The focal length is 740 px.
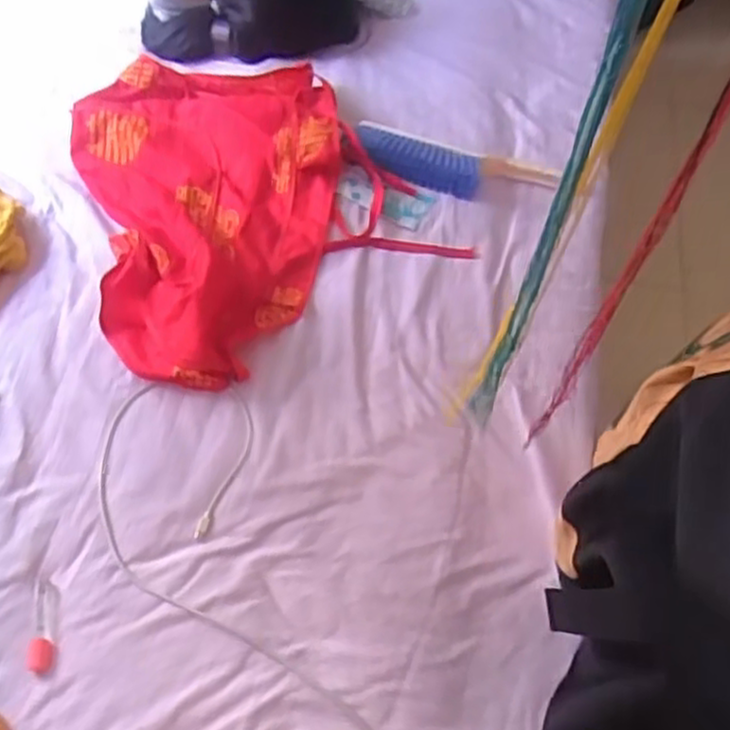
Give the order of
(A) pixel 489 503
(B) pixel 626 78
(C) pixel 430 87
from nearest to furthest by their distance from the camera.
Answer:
1. (B) pixel 626 78
2. (A) pixel 489 503
3. (C) pixel 430 87

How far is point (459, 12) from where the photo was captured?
48.31 inches

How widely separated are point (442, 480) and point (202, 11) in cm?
79.3

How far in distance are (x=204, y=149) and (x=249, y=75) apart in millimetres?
149

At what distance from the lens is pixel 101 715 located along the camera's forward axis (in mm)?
635

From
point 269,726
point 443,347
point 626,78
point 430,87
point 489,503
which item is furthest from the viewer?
point 430,87

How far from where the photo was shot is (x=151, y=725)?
0.64 m

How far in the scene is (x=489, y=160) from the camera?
1.04 metres

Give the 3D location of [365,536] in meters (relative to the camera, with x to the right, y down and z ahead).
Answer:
(-0.002, 0.179, 0.767)

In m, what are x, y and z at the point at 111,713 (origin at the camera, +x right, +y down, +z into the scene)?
(-0.230, 0.315, 0.638)

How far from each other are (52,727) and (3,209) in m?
0.62

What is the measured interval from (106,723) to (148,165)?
697 millimetres

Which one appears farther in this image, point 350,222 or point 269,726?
point 350,222

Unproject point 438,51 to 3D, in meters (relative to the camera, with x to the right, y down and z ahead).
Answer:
(0.108, -0.480, 1.169)

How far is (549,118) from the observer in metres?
1.15

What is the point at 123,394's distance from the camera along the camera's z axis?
812 millimetres

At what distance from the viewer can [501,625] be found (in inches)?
29.60

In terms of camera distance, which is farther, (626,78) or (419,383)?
(419,383)

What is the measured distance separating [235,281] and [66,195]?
0.32 meters

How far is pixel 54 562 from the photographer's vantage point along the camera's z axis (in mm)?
712

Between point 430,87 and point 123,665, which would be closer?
point 123,665

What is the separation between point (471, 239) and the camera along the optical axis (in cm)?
100.7

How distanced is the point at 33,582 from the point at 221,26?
33.75 inches
